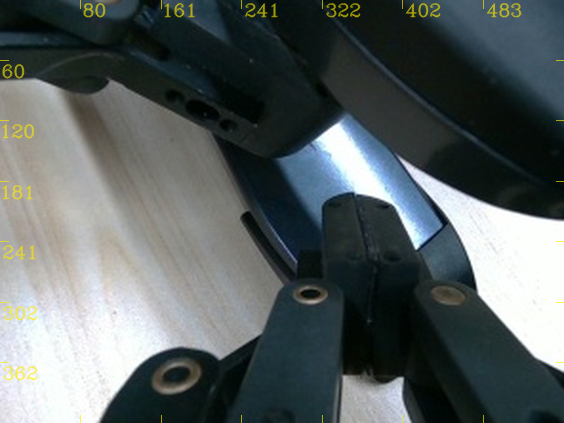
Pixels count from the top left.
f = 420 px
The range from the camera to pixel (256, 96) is 7 cm.
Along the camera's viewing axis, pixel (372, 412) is 11 cm out.
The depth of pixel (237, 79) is 7 cm.
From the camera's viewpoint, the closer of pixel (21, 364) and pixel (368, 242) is pixel (368, 242).
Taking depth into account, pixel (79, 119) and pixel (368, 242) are 11 cm apart.
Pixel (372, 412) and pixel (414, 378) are 5 cm apart.
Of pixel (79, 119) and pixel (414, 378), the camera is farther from pixel (79, 119).
